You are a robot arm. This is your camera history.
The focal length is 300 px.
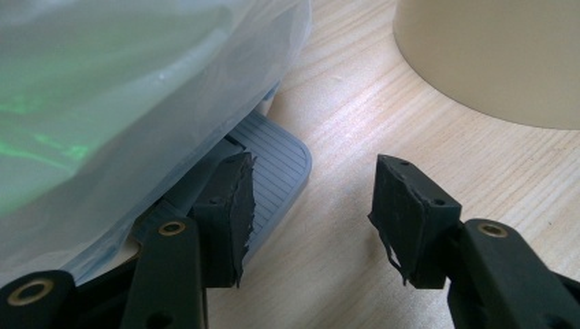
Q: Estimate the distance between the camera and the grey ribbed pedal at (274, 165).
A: 12.4 cm
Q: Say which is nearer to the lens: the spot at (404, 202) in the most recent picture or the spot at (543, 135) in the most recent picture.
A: the spot at (404, 202) in the most recent picture
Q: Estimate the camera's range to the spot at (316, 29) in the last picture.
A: 17.7 cm
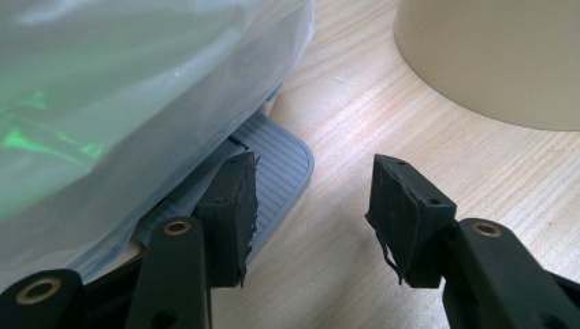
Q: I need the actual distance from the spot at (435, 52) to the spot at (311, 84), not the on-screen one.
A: 6.2 cm
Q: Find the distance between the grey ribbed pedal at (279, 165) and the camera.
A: 12.5 cm
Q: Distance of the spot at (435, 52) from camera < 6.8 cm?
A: no
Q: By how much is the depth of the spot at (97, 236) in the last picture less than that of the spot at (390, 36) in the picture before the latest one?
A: 9.0 cm
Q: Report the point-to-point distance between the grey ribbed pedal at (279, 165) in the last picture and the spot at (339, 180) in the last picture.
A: 2.7 cm
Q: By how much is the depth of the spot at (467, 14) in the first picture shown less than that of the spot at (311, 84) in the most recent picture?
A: 3.5 cm
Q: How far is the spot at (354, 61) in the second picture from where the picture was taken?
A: 16.5 cm
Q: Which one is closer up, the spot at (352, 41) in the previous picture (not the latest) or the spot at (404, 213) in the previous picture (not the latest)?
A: the spot at (404, 213) in the previous picture (not the latest)
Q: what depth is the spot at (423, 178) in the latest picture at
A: 8.0 cm
